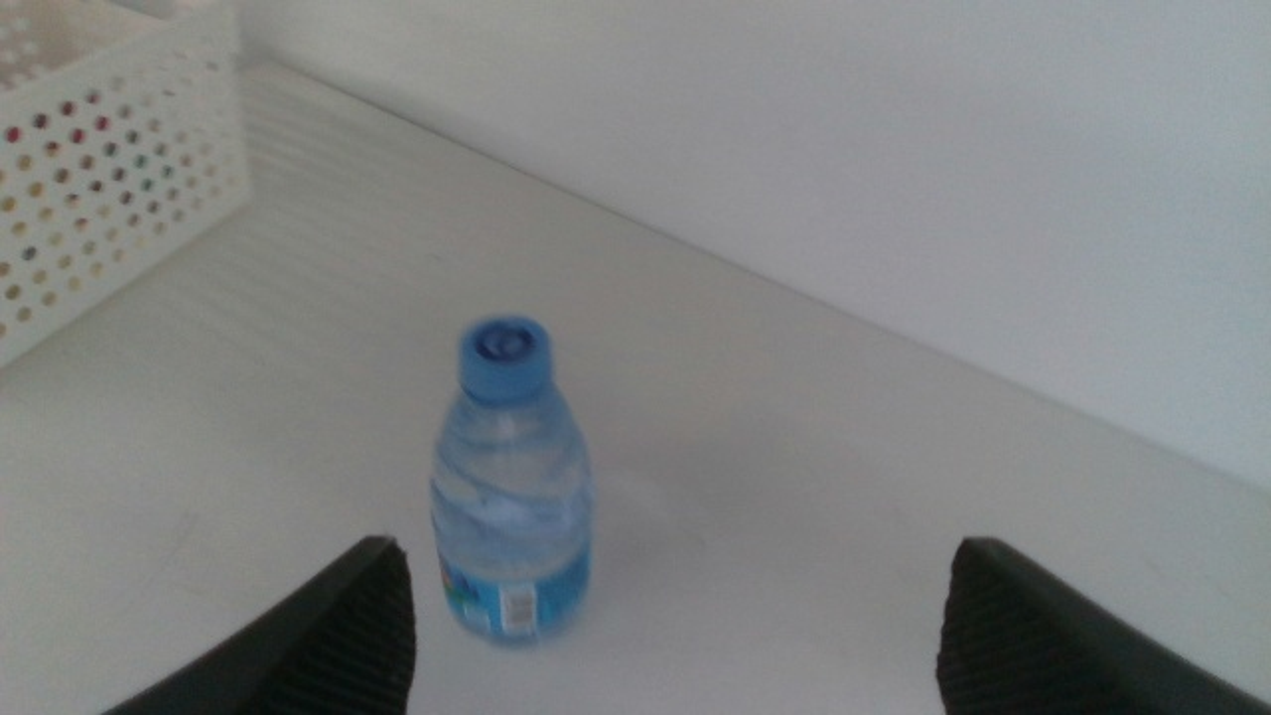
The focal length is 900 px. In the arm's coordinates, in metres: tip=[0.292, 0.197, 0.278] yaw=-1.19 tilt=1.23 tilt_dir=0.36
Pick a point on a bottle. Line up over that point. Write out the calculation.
Bottle: at (511, 495)
Where the gripper would land: below the image
Gap right in the image ≈ -0.042 m
Gap up in the image ≈ 0.143 m
Image right, in the arm's axes = (cos(yaw), sin(yaw)) = (cos(-1.19), sin(-1.19)) = (0.372, -0.928)
Image up, in the arm's axes = (-sin(yaw), cos(yaw)) = (0.928, 0.372)
Move = gap right × image right + gap up × image up = -0.042 × (0.372, -0.928) + 0.143 × (0.928, 0.372) = (0.117, 0.092) m
New position = tip + move = (0.292, 0.197) + (0.117, 0.092) = (0.409, 0.289) m
Length of the move = √(0.117² + 0.092²) = 0.149 m
Lined up to begin with (within 0.02 m)? 0.149 ≥ 0.02, so no
